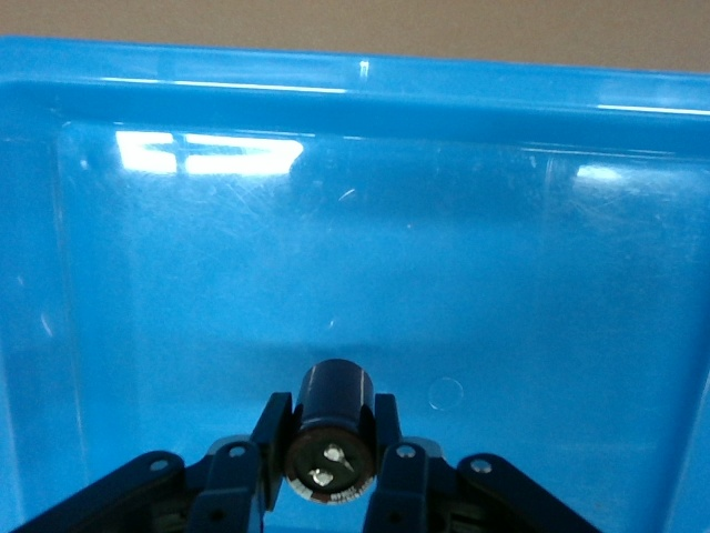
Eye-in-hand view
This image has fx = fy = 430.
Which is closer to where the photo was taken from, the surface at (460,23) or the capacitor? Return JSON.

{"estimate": "capacitor"}

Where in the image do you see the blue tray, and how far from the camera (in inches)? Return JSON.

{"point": [521, 255], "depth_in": 7.0}

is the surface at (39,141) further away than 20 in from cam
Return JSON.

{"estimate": false}

